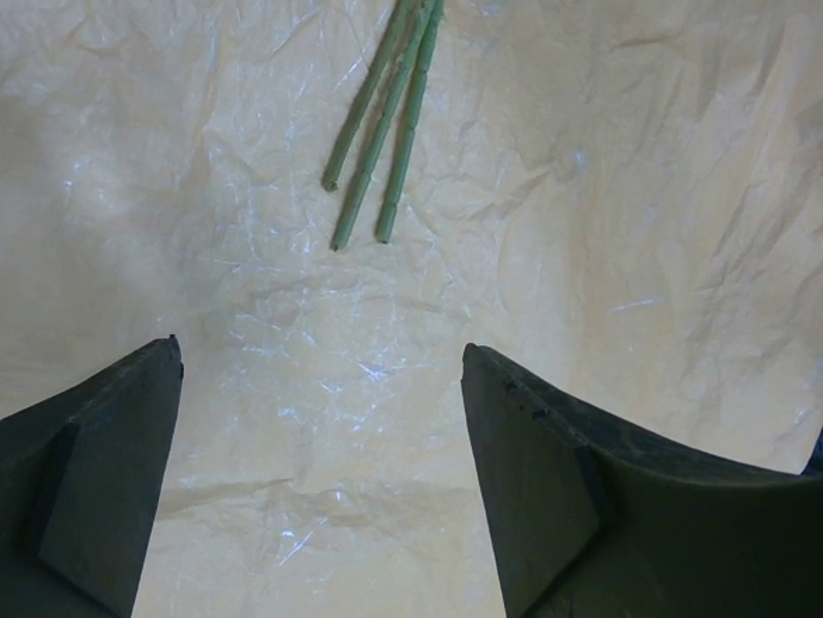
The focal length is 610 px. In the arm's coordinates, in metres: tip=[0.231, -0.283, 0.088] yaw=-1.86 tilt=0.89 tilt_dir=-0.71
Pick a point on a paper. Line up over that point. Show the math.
Paper: at (38, 118)
Spot straight below the gripper: (226, 319)
Offset right in the image ≈ -0.058 m
Offset up in the image ≈ 0.064 m
Image right, in the arm's axes = (cos(yaw), sin(yaw)) = (cos(-1.86), sin(-1.86)) = (-0.285, -0.958)
Image up, in the arm's axes = (-sin(yaw), cos(yaw)) = (0.958, -0.285)
Move = offset right · image right + offset up · image up = -0.058 · (-0.285, -0.958) + 0.064 · (0.958, -0.285) = (0.078, 0.037) m
New position = tip + move = (0.231, -0.283) + (0.078, 0.037) = (0.309, -0.246) m
Distance to move = √(0.078² + 0.037²) = 0.086 m
Lined up before the move (within 0.02 m)? 0.086 ≥ 0.02, so no
